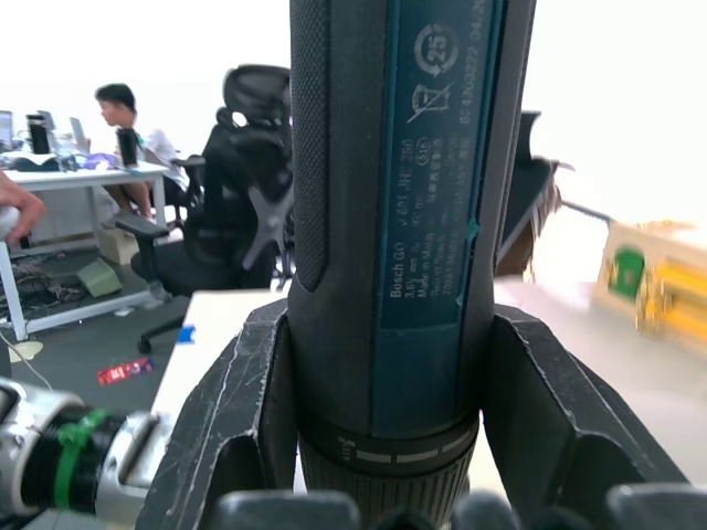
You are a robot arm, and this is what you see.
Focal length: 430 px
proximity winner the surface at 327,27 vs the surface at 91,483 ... surface at 327,27
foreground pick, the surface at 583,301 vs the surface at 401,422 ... surface at 401,422
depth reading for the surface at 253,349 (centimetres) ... 7
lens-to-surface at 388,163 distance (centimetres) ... 6
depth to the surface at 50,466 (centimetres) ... 24
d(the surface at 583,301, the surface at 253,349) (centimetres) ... 70
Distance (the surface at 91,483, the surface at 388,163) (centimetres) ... 27
